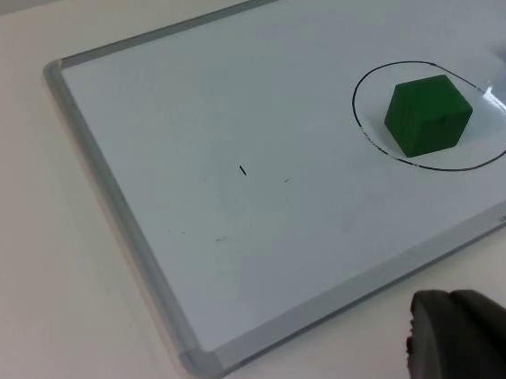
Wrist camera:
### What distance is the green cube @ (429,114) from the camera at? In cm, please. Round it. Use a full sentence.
From where the picture was taken, the green cube @ (429,114) is about 48 cm away.

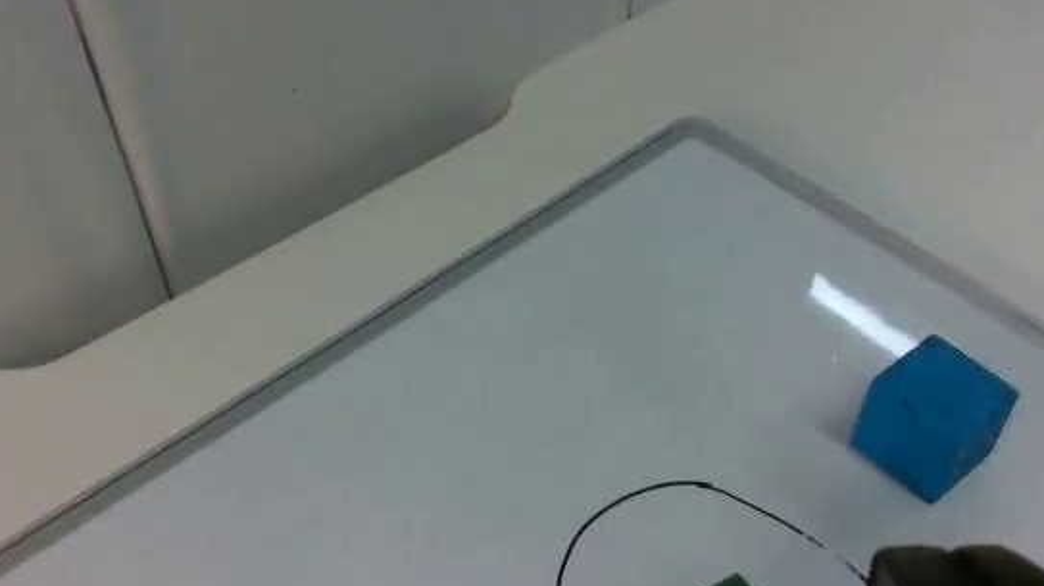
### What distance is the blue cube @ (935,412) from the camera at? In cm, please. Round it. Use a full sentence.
From where the picture was taken, the blue cube @ (935,412) is about 55 cm away.

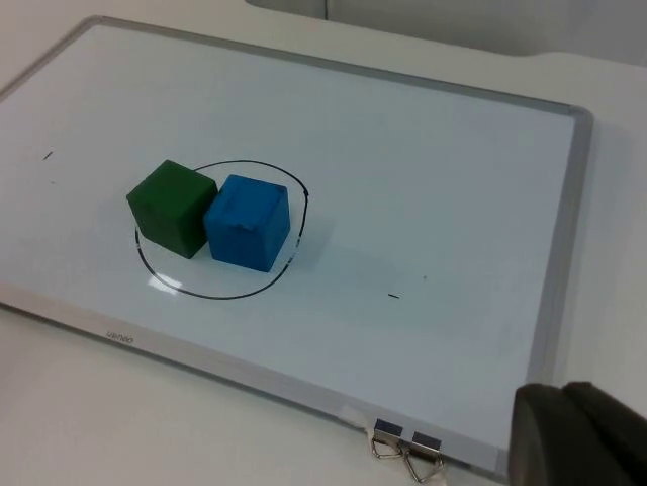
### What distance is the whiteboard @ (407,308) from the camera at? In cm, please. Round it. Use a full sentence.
From where the picture was taken, the whiteboard @ (407,308) is about 46 cm away.

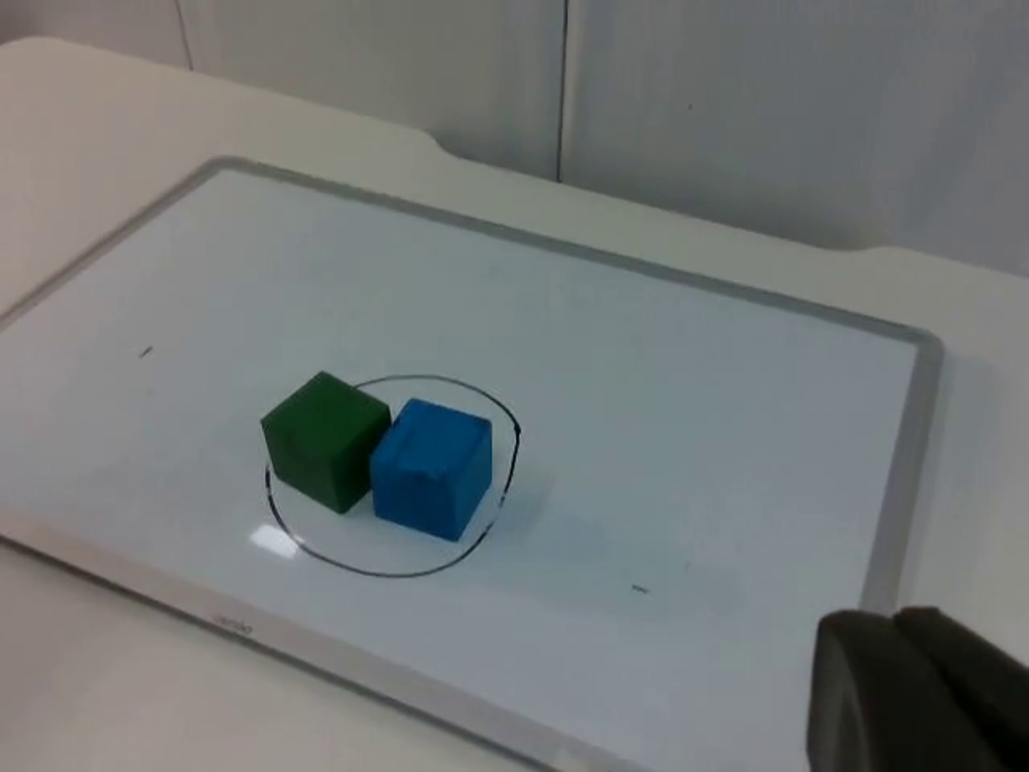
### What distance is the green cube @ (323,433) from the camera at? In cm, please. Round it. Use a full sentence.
From where the picture was taken, the green cube @ (323,433) is about 51 cm away.

